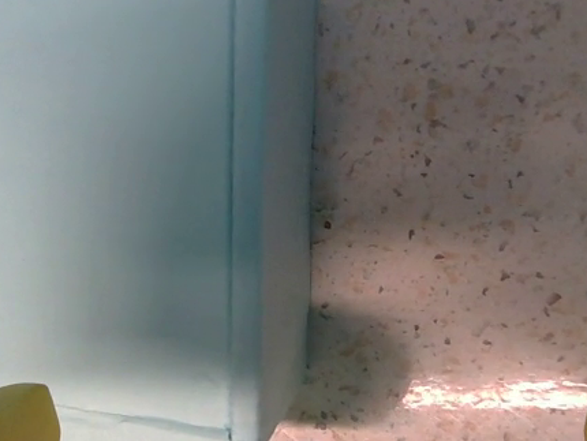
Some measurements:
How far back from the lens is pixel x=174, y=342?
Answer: Roughly 0.116 m.
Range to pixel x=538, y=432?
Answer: The depth is 0.133 m.
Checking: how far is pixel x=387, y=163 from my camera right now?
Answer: The depth is 0.135 m.
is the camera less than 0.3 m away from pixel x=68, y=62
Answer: Yes.
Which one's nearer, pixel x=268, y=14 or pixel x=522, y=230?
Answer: Closer: pixel x=268, y=14
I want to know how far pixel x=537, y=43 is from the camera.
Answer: I'd say 0.120 m.
